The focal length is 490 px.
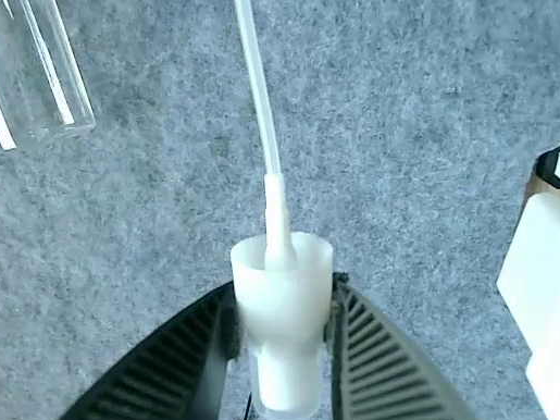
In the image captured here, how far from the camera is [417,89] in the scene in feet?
0.613

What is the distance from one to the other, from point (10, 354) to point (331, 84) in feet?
0.746

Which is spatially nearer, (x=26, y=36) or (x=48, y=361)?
(x=26, y=36)

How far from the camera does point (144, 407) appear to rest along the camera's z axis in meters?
0.088

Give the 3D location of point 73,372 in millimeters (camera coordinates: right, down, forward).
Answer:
(-115, 91, 269)

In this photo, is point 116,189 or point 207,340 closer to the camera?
point 207,340

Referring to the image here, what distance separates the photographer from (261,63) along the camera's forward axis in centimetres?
18.9

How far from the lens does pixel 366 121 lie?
19.3cm

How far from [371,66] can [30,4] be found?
0.134m

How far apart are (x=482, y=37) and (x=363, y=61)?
0.041m

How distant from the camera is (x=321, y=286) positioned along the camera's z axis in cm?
12.2

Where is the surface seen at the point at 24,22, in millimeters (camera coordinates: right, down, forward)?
(-102, -75, 196)

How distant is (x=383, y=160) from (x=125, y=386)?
0.454ft

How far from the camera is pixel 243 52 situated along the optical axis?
0.191 metres

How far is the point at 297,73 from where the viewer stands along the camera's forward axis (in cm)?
19.0

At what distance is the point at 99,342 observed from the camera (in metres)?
0.257

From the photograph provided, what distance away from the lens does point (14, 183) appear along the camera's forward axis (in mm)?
226

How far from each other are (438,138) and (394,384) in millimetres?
123

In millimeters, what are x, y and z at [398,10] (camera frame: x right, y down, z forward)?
(42, -70, 178)

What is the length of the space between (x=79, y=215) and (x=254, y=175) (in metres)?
0.087

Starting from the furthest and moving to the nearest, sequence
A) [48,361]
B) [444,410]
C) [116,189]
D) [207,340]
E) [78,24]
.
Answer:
[48,361] > [116,189] > [78,24] > [207,340] > [444,410]

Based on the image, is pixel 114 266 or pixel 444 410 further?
pixel 114 266

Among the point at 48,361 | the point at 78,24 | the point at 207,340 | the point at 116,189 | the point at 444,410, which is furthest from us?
the point at 48,361
